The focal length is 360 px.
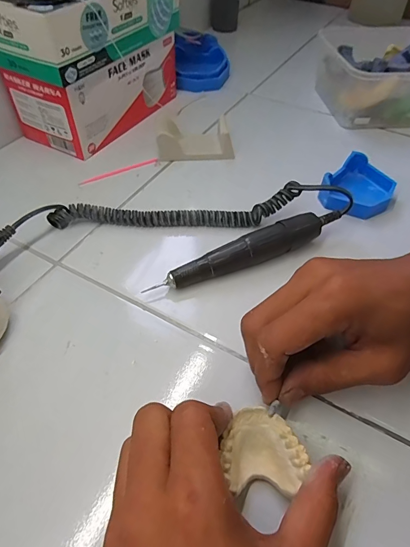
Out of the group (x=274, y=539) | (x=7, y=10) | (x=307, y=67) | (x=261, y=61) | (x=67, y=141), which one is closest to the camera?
(x=274, y=539)

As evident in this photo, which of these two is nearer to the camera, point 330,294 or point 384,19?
point 330,294

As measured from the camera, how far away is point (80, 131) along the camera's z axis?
407 mm

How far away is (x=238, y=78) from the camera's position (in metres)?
0.793

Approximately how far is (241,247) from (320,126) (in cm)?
28.4

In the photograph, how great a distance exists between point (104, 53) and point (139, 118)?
0.095m

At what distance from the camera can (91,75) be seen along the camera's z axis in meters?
0.384

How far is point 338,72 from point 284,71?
0.466 ft

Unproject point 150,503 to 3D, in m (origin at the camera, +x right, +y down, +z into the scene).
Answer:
(-0.023, 0.098, 0.150)

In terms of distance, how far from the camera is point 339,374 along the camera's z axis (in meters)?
0.221

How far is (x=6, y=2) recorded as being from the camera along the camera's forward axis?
32.4cm

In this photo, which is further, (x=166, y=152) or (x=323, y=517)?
(x=166, y=152)

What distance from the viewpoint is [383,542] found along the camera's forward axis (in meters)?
0.201

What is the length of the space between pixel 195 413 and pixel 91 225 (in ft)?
0.777

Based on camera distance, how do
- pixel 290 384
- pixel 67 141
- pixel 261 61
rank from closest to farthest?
1. pixel 290 384
2. pixel 67 141
3. pixel 261 61

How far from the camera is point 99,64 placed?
0.383 meters

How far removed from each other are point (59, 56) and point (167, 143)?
13.2cm

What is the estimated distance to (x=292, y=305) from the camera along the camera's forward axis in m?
0.219

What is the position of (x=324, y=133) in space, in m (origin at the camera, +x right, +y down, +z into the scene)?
(0.162, -0.190, 0.499)

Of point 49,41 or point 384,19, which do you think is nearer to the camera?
point 49,41

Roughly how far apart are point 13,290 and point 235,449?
222mm

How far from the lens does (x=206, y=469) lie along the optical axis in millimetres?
157

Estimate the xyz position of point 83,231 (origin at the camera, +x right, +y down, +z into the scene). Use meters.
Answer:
(-0.119, -0.040, 0.353)
